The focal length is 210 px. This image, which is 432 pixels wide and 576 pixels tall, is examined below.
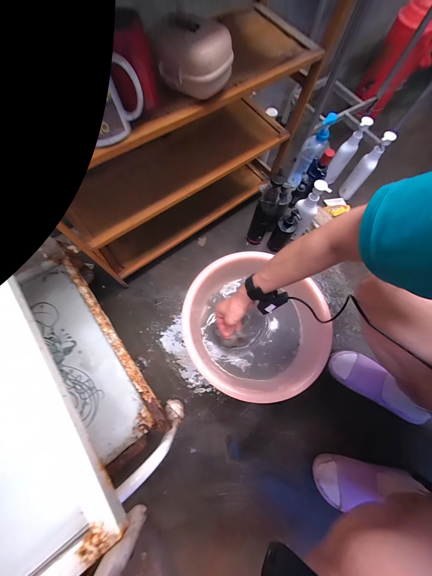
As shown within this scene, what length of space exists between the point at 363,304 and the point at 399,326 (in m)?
0.064

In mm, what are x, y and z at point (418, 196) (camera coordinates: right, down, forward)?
(184, -83, 188)

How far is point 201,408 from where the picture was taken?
1.938ft

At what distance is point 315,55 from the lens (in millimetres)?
413

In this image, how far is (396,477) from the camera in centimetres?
47.2

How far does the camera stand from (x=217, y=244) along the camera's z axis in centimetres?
76.4

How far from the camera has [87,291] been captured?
51.0 centimetres

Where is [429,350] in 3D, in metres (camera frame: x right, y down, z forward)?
(0.323, 0.095, 0.314)

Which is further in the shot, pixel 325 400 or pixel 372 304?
pixel 325 400

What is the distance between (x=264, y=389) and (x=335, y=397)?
364 millimetres

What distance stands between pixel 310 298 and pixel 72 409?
57.6 cm

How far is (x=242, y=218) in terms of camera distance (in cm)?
78.7

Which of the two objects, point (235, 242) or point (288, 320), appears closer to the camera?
point (288, 320)

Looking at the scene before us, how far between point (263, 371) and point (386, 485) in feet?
1.106

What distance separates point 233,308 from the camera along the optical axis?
1.586 ft

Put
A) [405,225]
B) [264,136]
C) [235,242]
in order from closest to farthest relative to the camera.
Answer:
1. [405,225]
2. [264,136]
3. [235,242]

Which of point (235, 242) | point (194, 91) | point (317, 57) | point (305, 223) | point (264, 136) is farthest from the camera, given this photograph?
point (235, 242)

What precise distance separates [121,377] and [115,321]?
0.230 m

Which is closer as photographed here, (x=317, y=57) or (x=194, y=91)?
(x=194, y=91)

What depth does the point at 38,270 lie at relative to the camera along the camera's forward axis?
523 millimetres

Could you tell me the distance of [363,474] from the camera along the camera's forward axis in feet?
1.605

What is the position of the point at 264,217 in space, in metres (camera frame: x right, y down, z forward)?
(0.144, -0.210, 0.613)

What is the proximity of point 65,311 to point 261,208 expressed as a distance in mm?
583
